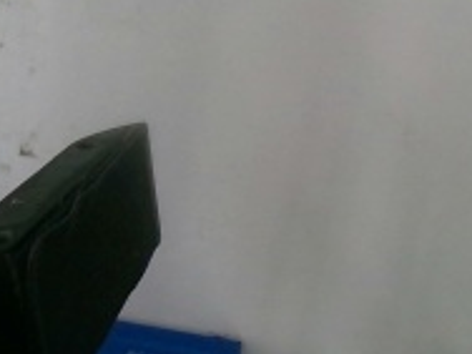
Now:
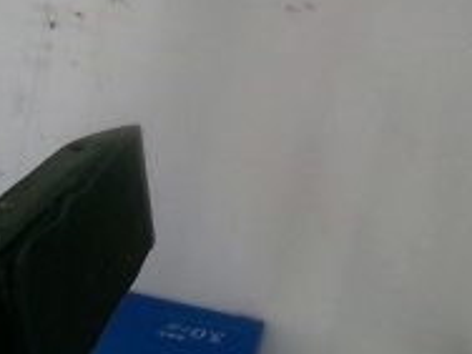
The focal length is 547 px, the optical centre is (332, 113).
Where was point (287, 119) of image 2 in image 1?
[261, 104]
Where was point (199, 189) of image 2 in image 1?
[159, 191]
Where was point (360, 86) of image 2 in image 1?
[346, 63]
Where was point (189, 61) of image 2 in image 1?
[140, 38]
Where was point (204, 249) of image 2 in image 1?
[168, 261]
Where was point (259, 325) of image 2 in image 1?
[236, 345]
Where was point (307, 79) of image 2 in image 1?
[283, 56]
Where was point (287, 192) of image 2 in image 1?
[264, 190]
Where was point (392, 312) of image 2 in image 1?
[390, 323]
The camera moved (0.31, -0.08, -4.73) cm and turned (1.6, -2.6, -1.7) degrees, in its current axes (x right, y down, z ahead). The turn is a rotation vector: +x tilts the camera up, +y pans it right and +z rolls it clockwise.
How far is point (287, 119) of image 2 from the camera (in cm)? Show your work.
Match in image 1: (261, 104)
Lens distortion: small
Without the rotation = (261, 104) rotated by (-1.6, 2.6, 1.7) degrees = (286, 118)
Shift in x = 286 - 287 = -1 px, too small to triangulate
Estimated depth ≈ 30.9 cm
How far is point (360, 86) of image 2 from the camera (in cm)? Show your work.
Match in image 1: (346, 63)
Lens distortion: small
Without the rotation = (346, 63) rotated by (-1.6, 2.6, 1.7) degrees = (372, 79)
Shift in x = 372 - 360 = 12 px
Pixels from centre = 372 - 332 = 40 px
Depth = (focal length × move right - pixels from centre × move ahead) / shift = (547 × 0.31 - 40 × (-4.73)) / 12 = (169.57 - (-189.2)) / 12 = 358.77 / 12 = 29.9 cm
